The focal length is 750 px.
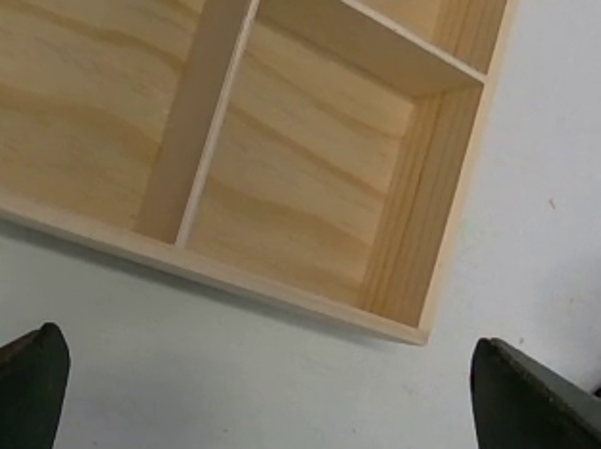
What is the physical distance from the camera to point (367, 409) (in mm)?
346

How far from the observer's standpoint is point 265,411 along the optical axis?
0.320 meters

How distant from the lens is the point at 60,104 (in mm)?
273

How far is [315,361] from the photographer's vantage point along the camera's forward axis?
332 mm

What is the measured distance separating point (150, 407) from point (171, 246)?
8.3 centimetres

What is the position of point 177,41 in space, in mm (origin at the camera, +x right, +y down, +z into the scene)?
(-48, -71, 295)

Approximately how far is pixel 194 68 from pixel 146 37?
0.022m

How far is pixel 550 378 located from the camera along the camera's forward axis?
11.9cm

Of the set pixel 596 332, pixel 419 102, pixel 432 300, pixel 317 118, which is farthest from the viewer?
pixel 596 332

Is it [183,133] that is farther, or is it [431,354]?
[431,354]

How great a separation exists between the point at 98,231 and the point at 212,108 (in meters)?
0.059

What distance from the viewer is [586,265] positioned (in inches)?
16.54

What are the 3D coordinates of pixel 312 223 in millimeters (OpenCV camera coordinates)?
(5, 0, 325)

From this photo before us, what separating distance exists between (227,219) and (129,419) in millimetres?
88

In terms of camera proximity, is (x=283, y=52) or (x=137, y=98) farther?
(x=283, y=52)

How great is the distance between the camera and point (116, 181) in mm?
283

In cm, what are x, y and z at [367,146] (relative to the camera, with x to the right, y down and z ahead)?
(3.0, -3.5, 34.0)

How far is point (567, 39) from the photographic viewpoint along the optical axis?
0.410 m

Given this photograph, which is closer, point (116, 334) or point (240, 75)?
point (116, 334)

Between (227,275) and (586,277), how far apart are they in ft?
0.812

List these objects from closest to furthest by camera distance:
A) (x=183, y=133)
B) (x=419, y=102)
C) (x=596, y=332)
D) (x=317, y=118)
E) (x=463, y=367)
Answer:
(x=183, y=133)
(x=317, y=118)
(x=419, y=102)
(x=463, y=367)
(x=596, y=332)

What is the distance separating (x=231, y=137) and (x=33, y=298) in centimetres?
9.9

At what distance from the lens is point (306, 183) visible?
1.063ft
